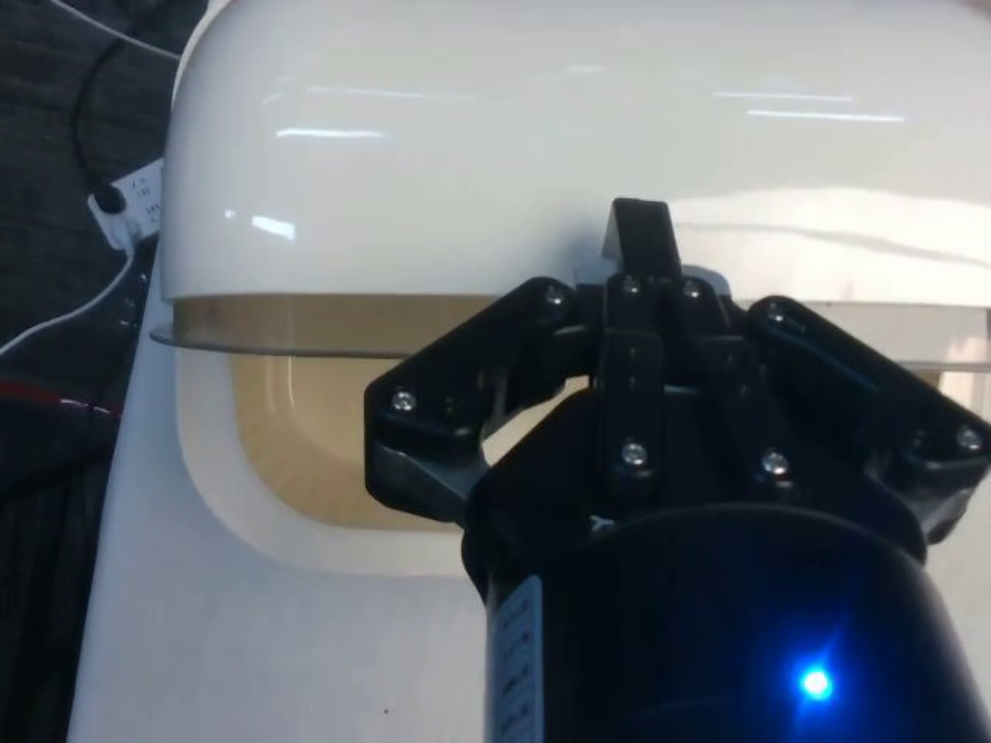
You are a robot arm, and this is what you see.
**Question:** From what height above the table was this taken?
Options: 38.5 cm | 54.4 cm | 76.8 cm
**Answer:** 54.4 cm

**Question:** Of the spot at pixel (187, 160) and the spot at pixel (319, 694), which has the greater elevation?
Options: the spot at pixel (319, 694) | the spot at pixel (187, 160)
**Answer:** the spot at pixel (187, 160)

